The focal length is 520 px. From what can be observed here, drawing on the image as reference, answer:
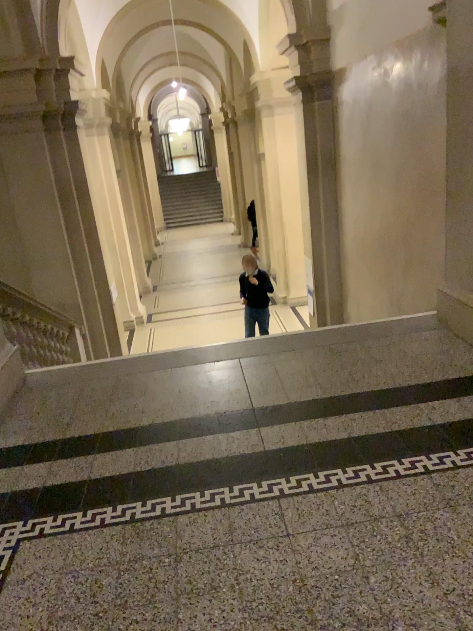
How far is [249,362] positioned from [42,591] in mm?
1859

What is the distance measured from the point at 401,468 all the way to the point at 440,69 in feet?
10.3

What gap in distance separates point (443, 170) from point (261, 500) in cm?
258

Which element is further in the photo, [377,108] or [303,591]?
[377,108]

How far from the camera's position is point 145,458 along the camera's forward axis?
242 centimetres

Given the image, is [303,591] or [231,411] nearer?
[303,591]

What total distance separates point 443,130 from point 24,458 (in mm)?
3463

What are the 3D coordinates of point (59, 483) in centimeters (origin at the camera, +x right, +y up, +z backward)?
(-78, -77, -231)

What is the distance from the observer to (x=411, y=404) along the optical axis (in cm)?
263

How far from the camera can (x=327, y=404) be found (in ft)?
8.94

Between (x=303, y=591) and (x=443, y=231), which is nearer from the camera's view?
(x=303, y=591)

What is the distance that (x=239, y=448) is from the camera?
244 centimetres

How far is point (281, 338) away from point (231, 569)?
203 centimetres

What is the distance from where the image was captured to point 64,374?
136 inches

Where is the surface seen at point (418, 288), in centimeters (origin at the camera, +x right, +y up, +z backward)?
(157, 17, -449)

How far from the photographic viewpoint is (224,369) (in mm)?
3277

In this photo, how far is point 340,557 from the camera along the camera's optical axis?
68.5 inches

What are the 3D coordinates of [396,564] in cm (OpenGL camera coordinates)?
(52, -82, -169)

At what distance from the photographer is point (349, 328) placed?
3.69 m

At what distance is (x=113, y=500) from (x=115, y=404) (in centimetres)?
90

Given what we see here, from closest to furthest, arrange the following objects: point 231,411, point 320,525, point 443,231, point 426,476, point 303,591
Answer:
1. point 303,591
2. point 320,525
3. point 426,476
4. point 231,411
5. point 443,231

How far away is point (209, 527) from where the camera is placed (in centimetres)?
197

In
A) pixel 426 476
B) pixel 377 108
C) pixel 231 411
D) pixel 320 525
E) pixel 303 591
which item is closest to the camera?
pixel 303 591
